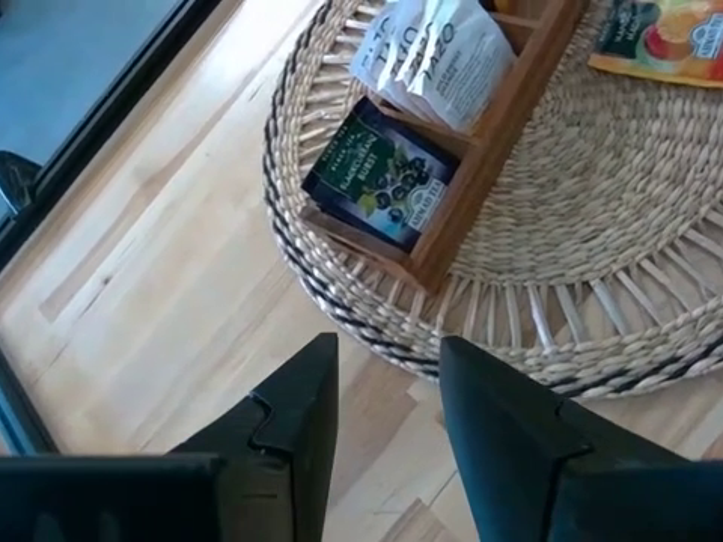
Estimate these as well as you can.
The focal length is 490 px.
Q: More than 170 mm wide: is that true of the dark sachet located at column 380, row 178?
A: Nope.
